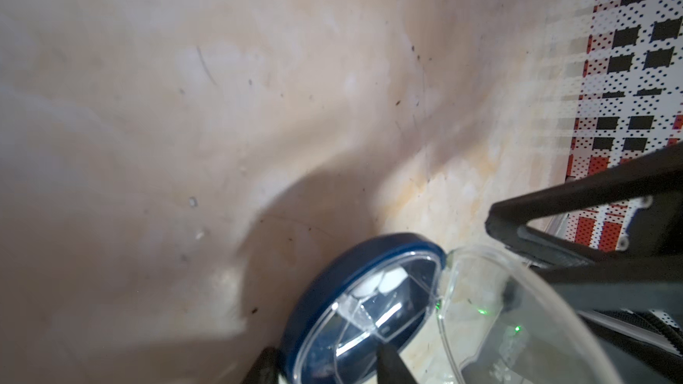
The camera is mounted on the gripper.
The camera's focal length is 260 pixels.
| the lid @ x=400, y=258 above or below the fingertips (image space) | Above. |
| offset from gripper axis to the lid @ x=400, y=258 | 26mm to the right / 33mm up. |
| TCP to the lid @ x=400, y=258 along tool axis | 12mm. |
